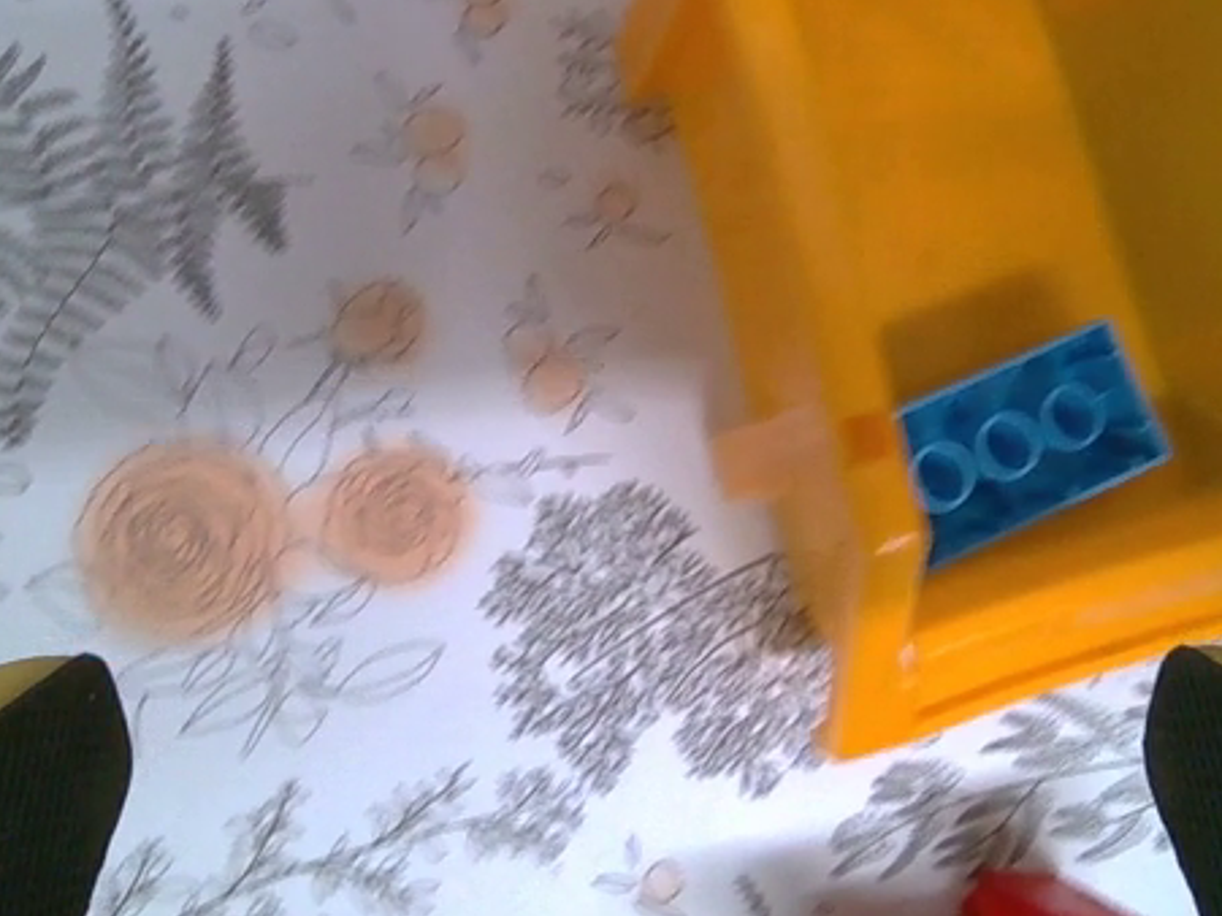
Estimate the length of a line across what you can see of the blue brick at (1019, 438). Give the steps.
Real size: about 3.1 cm
Opposite edges: (989, 371), (1053, 512)
Apparent size = sqrt((1053 - 989)^2 + (512 - 371)^2) = 155 px
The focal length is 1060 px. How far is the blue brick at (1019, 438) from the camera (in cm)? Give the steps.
Distance from the camera = focal length * real size / apparent size = 1060 * 3.1 / 155 = 21.2 cm
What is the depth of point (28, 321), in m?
0.212
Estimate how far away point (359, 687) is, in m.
0.207
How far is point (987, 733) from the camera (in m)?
0.224
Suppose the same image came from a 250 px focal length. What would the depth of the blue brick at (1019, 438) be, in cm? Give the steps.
Distance from the camera = focal length * real size / apparent size = 250 * 3.1 / 155 = 5.0 cm
